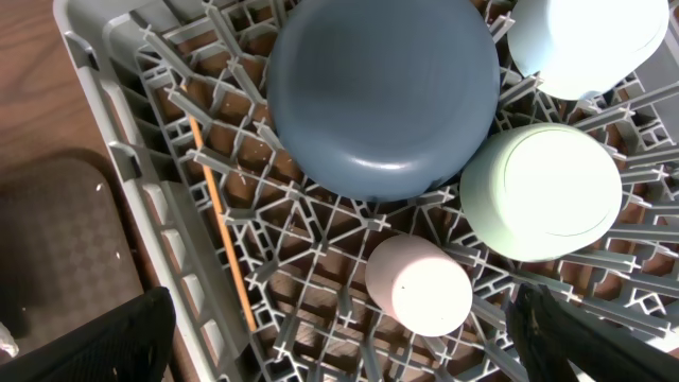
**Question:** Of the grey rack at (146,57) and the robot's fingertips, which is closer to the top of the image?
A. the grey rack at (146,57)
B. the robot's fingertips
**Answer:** A.

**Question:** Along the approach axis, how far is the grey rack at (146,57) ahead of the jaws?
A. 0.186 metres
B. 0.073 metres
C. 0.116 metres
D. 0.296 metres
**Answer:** D.

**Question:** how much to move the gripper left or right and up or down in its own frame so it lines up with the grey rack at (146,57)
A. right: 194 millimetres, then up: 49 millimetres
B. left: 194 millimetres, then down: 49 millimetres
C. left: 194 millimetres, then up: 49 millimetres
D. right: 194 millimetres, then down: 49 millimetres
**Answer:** C.

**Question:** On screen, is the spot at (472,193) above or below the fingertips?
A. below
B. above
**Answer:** B.

